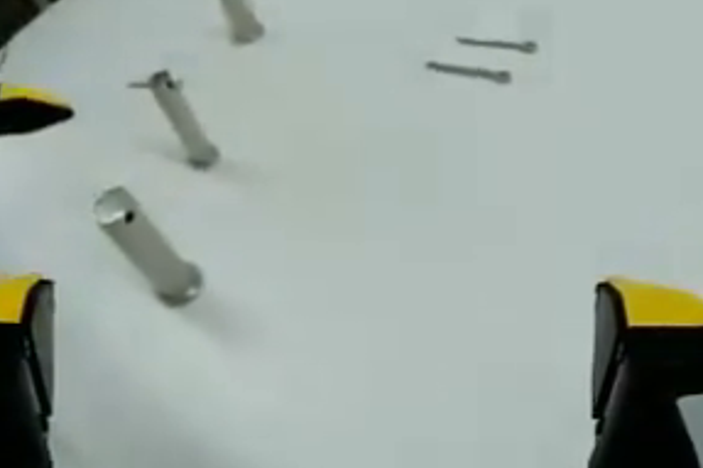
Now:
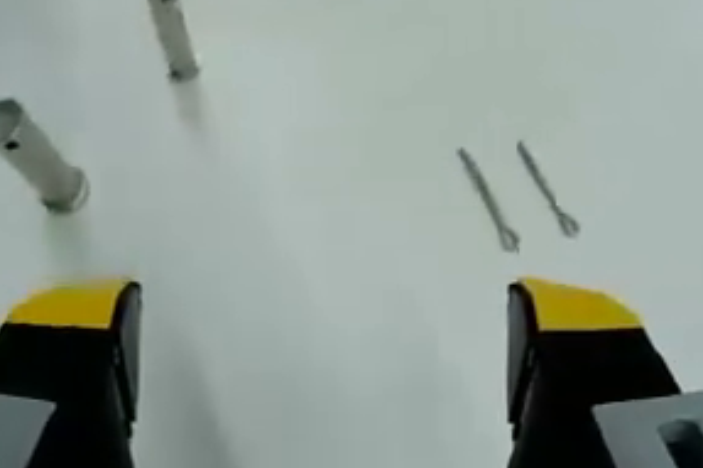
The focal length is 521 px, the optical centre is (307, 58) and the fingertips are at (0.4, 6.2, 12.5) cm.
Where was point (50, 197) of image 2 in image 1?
[166, 289]
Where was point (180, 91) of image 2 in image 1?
[211, 173]
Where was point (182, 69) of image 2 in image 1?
[204, 157]
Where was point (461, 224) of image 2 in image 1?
[457, 102]
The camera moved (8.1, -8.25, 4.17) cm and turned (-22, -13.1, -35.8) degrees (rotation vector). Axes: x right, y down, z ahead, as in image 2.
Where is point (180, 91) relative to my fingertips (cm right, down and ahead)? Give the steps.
Same point in image 1: (211, 173)
Lens distortion: small
Corrected for the turn = (211, 173) rotated by (22, 13.1, 35.8) degrees = (338, -59)
Disparity in x = 338 − 180 = 158 px
Pixels from centre = 338 − 307 = 31 px
Depth = (focal length × move right − pixels from centre × move ahead) / disparity = (521 × 8.1 − 31 × 4.17) / 158 = (4220.1 − 129.27) / 158 = 4090.83 / 158 = 25.9 cm
Right of the camera ≈ -6.5 cm
Down from the camera ≈ 1.7 cm
Offset = (right, down, depth) − fingertips = (-6.5, 1.7, 25.9) − (0.4, 6.2, 12.5) = (-6.9, -4.5, 13.4) cm
Between the fingers? no
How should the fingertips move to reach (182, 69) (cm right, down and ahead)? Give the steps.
Same point in image 1: (204, 157)
Lens distortion: small
Corrected for the turn = (204, 157) rotated by (22, 13.1, 35.8) degrees = (341, -76)
Disparity in x = 341 − 182 = 159 px
Pixels from centre = 341 − 307 = 34 px
Depth = (focal length × move right − pixels from centre × move ahead) / disparity = (521 × 8.1 − 34 × 4.17) / 159 = (4220.1 − 141.78) / 159 = 4078.32 / 159 = 25.6 cm
Right of the camera = (x − centre x) × depth / focal length = (182 − 307) × 25.6 / 521 = -6.1 cm
Down from the camera = (y − centre y) × depth / focal length = (69 − 58) × 25.6 / 521 = 0.5 cm
Offset = (right, down, depth) − fingertips = (-6.1, 0.5, 25.6) − (0.4, 6.2, 12.5) = (-6.5, -5.7, 13.1) cm
Between the fingers? no
